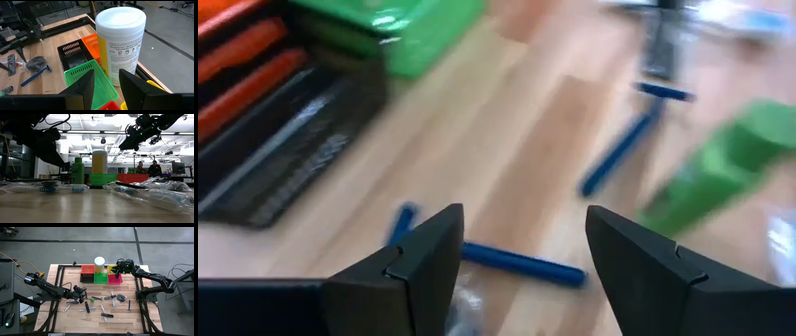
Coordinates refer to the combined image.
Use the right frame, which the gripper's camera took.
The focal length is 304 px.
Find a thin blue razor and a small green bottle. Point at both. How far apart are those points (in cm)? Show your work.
Thin blue razor: at (520, 264), depth ~ 17.0 cm
Small green bottle: at (716, 168), depth ~ 11.9 cm
Offset in the image plane ~ 9.1 cm
Depth offset = 17.0 - 11.9 = 5.1 cm
Straight-line distance = sqrt(offset in the image plane**2 + depth offset**2) = sqrt(9.1**2 + 5.1**2) = 10.4 cm
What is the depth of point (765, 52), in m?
0.272
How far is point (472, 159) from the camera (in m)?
0.215
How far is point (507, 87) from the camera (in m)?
0.251
